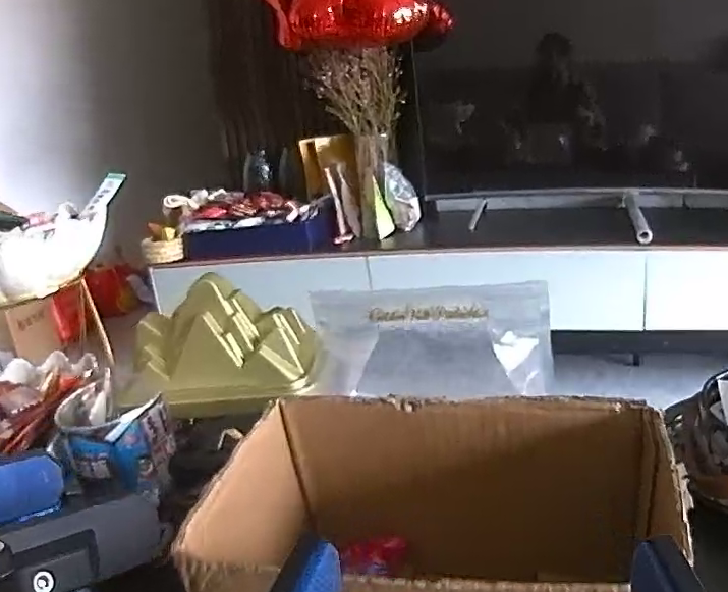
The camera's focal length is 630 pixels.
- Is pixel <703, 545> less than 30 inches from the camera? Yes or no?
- yes
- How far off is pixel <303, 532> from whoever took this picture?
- 16.3 inches
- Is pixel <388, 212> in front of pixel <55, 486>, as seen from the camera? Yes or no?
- no
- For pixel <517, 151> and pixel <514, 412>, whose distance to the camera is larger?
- pixel <517, 151>
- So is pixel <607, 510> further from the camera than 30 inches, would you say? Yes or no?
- no
